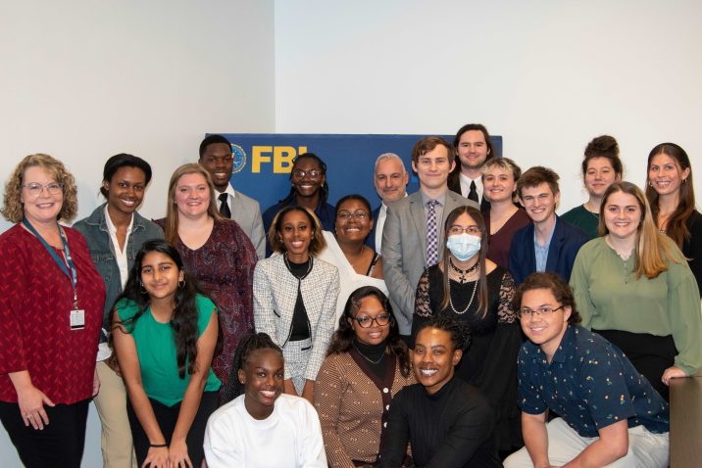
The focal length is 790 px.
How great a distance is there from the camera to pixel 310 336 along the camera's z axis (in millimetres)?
4211

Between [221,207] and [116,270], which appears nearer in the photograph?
[116,270]

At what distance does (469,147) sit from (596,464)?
244 centimetres

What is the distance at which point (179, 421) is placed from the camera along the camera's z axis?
365 cm

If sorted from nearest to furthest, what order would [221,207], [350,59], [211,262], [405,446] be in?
[405,446]
[211,262]
[221,207]
[350,59]

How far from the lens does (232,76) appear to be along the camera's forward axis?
6.58 meters

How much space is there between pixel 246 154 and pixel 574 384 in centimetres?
335

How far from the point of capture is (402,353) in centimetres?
382

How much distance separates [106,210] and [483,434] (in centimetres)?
222

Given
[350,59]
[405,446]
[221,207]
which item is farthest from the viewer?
[350,59]

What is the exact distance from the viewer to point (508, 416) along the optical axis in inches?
152

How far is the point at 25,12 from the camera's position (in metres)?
4.14

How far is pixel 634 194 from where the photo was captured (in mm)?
3754

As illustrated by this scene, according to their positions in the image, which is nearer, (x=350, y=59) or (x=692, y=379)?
(x=692, y=379)

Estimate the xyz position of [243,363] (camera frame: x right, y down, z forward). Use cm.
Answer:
(-47, 57, 345)

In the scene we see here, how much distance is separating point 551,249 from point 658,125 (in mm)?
2571

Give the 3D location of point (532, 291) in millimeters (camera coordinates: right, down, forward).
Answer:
(769, 243, 3322)

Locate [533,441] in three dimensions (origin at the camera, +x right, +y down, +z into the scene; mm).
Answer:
(811, 920, 3484)

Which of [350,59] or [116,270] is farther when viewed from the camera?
[350,59]

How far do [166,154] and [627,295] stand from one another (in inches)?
132

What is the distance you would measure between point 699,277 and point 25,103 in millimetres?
3716

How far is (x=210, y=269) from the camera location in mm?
4137

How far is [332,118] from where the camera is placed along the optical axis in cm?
713
